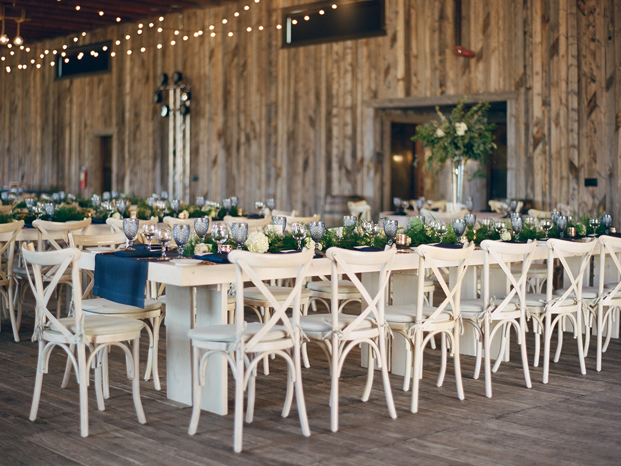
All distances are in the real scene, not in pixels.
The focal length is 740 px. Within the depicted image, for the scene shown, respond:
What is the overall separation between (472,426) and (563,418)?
1.68 feet

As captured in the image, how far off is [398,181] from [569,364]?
752 centimetres

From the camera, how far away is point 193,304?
3787 mm

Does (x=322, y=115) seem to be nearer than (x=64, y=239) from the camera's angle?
No

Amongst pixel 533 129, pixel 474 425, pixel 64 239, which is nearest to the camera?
pixel 474 425

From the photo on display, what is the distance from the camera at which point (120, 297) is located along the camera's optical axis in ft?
12.3

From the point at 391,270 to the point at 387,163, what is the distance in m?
7.65

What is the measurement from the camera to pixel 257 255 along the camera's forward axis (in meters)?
3.18

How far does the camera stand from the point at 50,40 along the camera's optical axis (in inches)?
666

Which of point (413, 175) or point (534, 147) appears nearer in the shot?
point (534, 147)

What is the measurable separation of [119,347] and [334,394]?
90.5 inches

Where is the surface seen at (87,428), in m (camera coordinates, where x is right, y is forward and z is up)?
(-1.02, 3.38, -0.89)

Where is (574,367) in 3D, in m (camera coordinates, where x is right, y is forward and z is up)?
(1.73, 4.83, -0.88)

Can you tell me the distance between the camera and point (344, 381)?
4.39m

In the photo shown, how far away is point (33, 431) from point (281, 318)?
1.28 m

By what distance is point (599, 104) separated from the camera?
9.32 metres

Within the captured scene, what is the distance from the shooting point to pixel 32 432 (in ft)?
11.2

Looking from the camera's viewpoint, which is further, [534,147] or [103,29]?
[103,29]

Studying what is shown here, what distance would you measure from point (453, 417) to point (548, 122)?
6960mm

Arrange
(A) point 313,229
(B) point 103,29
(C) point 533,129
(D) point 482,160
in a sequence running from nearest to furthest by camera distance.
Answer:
(A) point 313,229, (C) point 533,129, (D) point 482,160, (B) point 103,29

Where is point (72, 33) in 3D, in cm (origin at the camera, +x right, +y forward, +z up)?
(-519, 1614, 434)

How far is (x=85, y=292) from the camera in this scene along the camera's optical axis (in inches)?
182

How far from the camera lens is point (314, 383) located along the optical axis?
4344 millimetres
